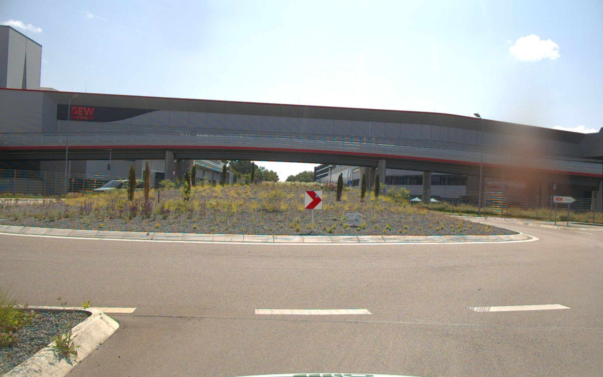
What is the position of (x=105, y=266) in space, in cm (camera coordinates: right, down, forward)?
(-353, 136, 889)

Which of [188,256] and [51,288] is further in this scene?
[188,256]

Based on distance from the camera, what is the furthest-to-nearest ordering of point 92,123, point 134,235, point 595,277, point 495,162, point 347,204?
point 92,123 > point 495,162 > point 347,204 > point 134,235 > point 595,277

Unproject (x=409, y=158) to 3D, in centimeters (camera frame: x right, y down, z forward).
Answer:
(1195, -301, 5861)

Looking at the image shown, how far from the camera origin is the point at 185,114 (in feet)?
230

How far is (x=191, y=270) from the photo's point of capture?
8.74m

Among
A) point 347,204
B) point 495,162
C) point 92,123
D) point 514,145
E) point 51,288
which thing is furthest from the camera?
point 514,145

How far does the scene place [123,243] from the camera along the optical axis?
39.9ft

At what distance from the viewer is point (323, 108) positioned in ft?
228

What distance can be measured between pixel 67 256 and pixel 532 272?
922 cm

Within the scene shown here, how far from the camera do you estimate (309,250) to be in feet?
38.9

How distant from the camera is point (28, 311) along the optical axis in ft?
16.9

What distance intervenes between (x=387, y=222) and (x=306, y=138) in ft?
136

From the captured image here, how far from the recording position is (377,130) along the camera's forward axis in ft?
233

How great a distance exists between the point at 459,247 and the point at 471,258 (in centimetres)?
200

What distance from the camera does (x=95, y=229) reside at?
14166 millimetres

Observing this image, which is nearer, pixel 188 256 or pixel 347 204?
pixel 188 256

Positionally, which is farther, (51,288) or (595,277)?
(595,277)

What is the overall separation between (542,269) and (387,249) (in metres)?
3.47

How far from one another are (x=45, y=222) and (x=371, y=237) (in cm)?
1019

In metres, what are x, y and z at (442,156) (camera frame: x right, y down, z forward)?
(15.69, -3.19, 58.26)

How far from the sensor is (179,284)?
762 cm

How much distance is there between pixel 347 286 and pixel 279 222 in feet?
27.4
